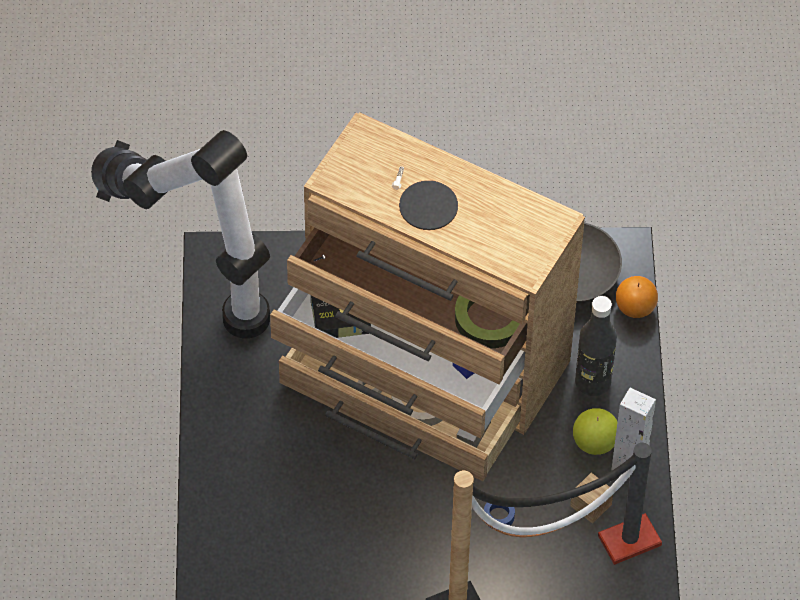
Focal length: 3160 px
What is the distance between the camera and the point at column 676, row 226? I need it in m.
6.43 m.
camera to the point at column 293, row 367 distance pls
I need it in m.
5.13 m.
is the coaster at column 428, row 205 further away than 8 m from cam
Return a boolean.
False
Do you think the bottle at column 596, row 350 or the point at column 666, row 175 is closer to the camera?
The bottle at column 596, row 350.
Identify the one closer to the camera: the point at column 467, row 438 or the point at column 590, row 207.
The point at column 467, row 438.
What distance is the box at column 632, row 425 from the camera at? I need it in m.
4.98 m.
